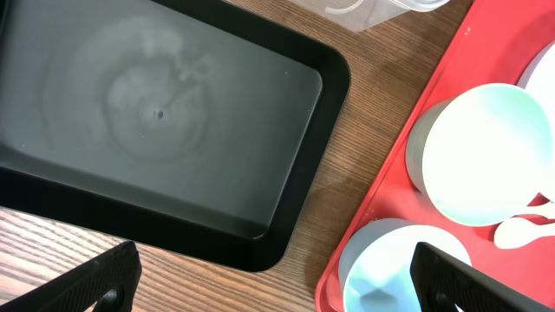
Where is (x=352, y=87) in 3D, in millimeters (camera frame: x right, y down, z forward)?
(67, -63, 255)

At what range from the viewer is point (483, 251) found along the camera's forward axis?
30.2 cm

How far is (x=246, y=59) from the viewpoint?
0.236 m

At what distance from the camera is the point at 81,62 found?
0.725 ft

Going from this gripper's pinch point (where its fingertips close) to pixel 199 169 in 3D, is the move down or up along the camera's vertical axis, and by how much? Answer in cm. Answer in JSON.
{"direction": "up", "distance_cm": 2.2}

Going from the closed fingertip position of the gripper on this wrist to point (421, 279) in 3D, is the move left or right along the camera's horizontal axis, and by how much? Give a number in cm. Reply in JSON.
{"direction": "right", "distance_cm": 4.7}

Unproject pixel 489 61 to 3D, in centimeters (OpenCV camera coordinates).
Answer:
(20.2, -9.0, 26.5)

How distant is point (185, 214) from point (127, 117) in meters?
0.096

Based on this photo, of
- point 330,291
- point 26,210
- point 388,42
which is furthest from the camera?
point 330,291

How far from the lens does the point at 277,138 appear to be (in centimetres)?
25.1

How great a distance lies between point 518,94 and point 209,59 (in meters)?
0.254

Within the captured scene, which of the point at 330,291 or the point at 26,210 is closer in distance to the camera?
the point at 26,210

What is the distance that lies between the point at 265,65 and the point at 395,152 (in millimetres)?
144

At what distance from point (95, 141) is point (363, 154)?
0.773 ft

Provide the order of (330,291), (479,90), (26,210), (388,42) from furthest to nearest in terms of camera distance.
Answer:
1. (330,291)
2. (388,42)
3. (479,90)
4. (26,210)

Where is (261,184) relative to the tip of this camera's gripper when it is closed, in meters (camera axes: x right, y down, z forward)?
(-0.014, -0.009, 0.161)

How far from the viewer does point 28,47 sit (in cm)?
21.5

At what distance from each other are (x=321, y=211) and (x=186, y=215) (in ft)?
0.412

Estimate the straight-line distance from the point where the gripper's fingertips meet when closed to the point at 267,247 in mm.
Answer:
161

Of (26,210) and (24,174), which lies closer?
(26,210)

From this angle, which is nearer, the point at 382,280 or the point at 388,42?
the point at 388,42

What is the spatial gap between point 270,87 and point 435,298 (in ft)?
0.646

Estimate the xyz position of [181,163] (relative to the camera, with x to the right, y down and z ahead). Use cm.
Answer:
(-8.4, 0.6, 24.4)

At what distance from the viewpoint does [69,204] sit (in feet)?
0.722

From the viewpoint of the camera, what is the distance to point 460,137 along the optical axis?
26.9 cm

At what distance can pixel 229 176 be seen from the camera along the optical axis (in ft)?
0.824

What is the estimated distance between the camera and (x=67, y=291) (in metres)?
0.063
